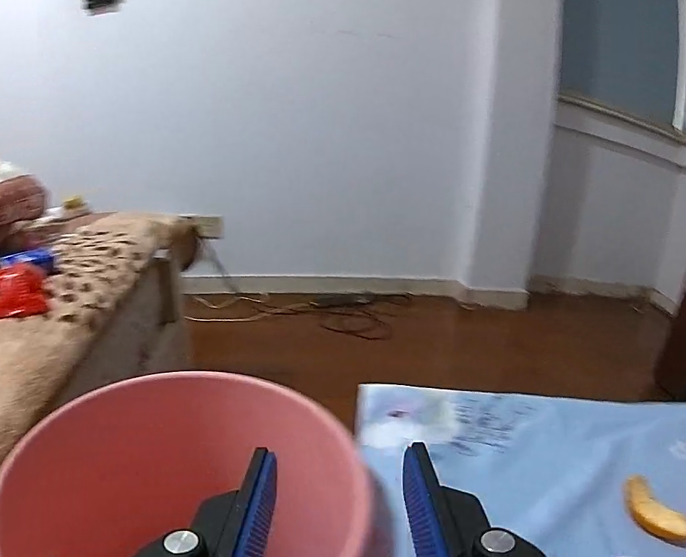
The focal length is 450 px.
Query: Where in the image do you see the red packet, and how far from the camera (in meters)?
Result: (12, 295), 0.41 m
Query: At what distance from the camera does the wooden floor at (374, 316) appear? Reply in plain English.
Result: From the lens, the wooden floor at (374, 316) is about 1.64 m away.
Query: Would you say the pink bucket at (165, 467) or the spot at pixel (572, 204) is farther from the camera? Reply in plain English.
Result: Checking the pink bucket at (165, 467) against the spot at pixel (572, 204), the farther from the camera turns out to be the spot at pixel (572, 204).
